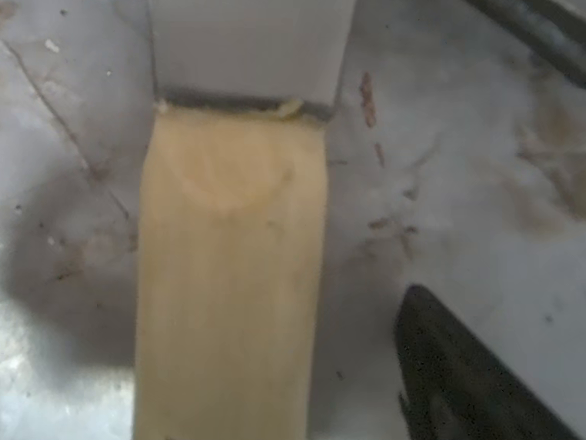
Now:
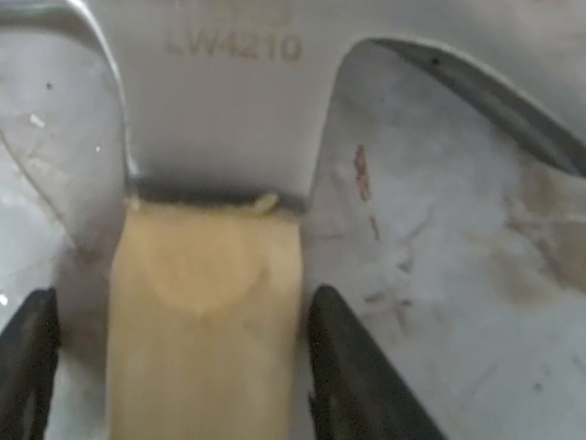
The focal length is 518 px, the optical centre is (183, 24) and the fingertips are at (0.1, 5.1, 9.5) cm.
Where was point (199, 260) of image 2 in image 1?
[225, 161]
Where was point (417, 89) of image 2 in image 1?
[426, 16]
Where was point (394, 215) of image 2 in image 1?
[399, 142]
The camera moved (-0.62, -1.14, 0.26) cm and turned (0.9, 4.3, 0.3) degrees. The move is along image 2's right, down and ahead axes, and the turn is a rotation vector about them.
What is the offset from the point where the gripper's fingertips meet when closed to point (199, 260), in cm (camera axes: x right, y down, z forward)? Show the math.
Match in image 1: (225, 161)
Lens distortion: small
With the camera's turn undone = (225, 161) rotated by (-0.9, -4.3, -0.3) degrees = (187, 169)
Parallax in y = 169 - 260 = -91 px
Pixels from centre = 169 - 24 = 145 px
Depth = (focal length · move down - pixels from centre · move ahead) / parallax = (518 · (-1.14) - 145 · 0.26) / (-91) = (-590.52 - 37.7) / (-91) = -628.22 / (-91) = 6.9 cm
Right of the camera ≈ 0.2 cm
Down from the camera ≈ 2.9 cm
From the fingertips = (right, down, depth) - fingertips = (0.2, 2.9, 6.9) - (0.1, 5.1, 9.5) = (0.1, -2.2, -2.6) cm
If I closed now, would that point be between the fingertips? no
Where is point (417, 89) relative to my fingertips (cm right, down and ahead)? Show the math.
Match in image 1: (426, 16)
Lens distortion: small, but non-square pixels can throw off triangulation
Depth by eye ≈ 9.8 cm
Right of the camera = (x - centre x) · depth / focal length = (417 - 183) · 9.8 / 518 = 4.4 cm
Down from the camera = (y - centre y) · depth / focal length = (89 - 24) · 9.8 / 518 = 1.2 cm
From the fingertips = (right, down, depth) - fingertips = (4.4, 1.2, 9.8) - (0.1, 5.1, 9.5) = (4.3, -3.9, 0.3) cm
If I closed now, would that point be between the fingertips? no
